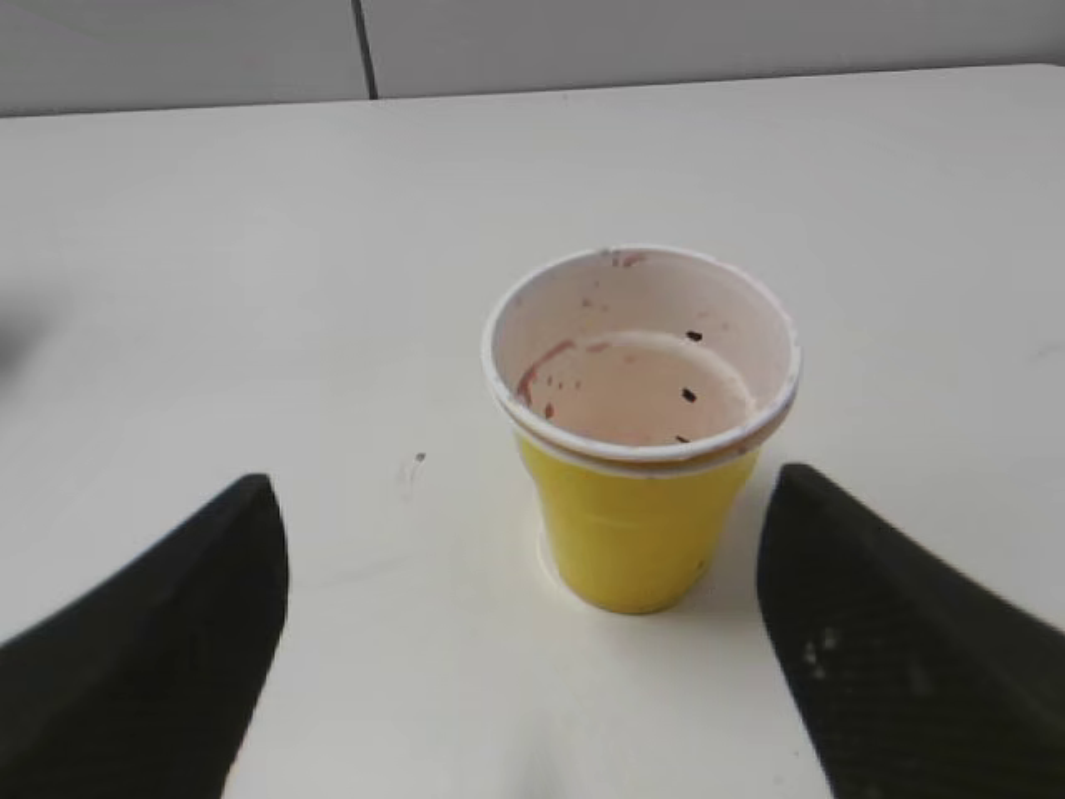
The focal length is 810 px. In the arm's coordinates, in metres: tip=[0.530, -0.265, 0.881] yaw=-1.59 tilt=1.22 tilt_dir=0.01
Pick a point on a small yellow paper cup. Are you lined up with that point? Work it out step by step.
Small yellow paper cup: pixel (636, 433)
Going straight down, the gripper lands at: (560, 790)
Error right in the image ≈ 0.027 m
Error up in the image ≈ 0.092 m
Image right, in the arm's axes = (cos(yaw), sin(yaw)) = (cos(-1.59), sin(-1.59)) = (-0.019, -1.000)
Image up, in the arm's axes = (-sin(yaw), cos(yaw)) = (1.000, -0.019)
Move = error right × image right + error up × image up = 0.027 × (-0.019, -1.000) + 0.092 × (1.000, -0.019) = (0.091, -0.029) m
Goal = tip + move = (0.530, -0.265) + (0.091, -0.029) = (0.621, -0.294) m
Distance to move = √(0.091² + (-0.029)²) = 0.096 m
Lined up (within 0.02 m)? 0.096 ≥ 0.02, so no
